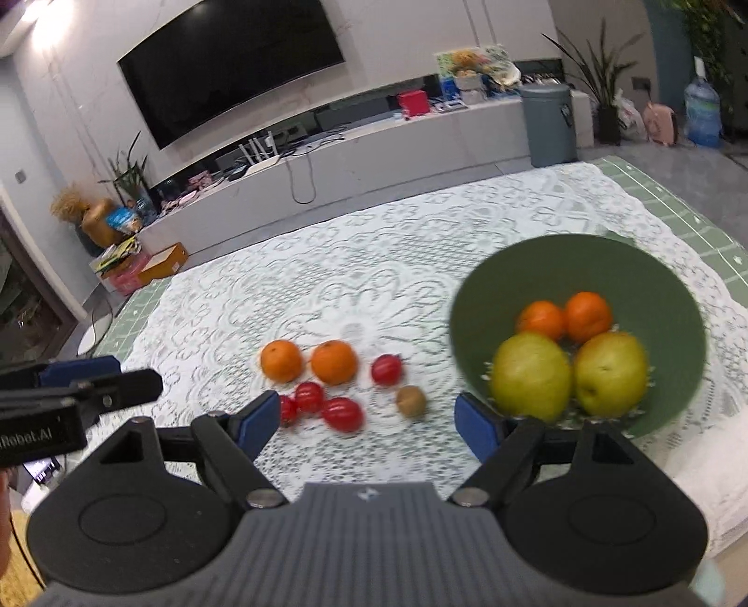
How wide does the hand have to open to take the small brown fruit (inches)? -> about 1.0 in
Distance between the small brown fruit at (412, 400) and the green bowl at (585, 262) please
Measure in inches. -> about 7.7 in
